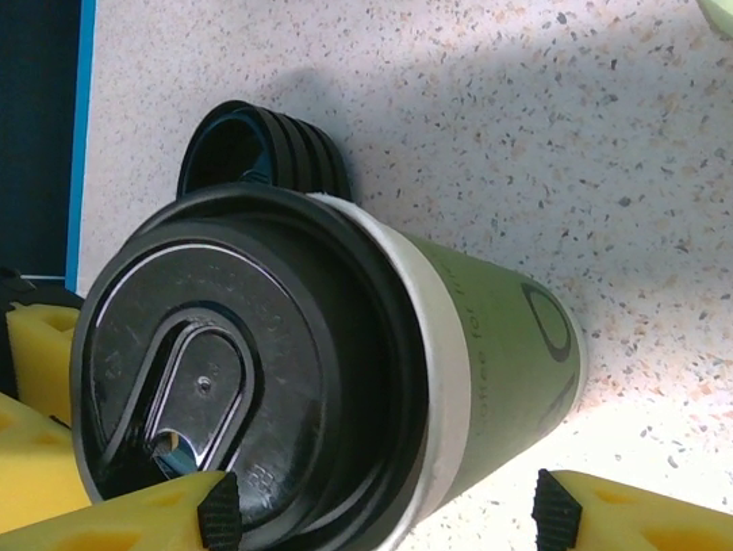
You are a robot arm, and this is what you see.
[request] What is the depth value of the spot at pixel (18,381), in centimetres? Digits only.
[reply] 16.2
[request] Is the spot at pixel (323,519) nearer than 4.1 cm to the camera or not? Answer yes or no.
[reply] No.
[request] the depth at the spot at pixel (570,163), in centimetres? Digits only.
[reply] 19.4
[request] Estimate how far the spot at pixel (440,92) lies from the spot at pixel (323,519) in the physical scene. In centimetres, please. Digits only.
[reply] 19.3
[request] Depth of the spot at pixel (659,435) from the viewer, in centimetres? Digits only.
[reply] 16.7
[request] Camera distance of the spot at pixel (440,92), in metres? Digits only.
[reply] 0.238
